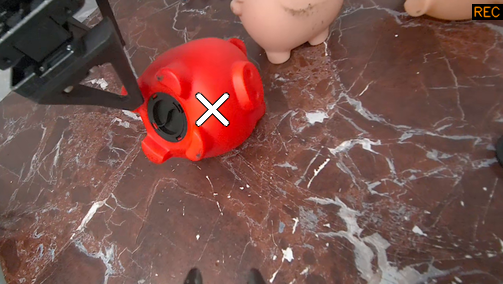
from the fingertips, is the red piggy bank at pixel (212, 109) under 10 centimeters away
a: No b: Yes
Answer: a: No
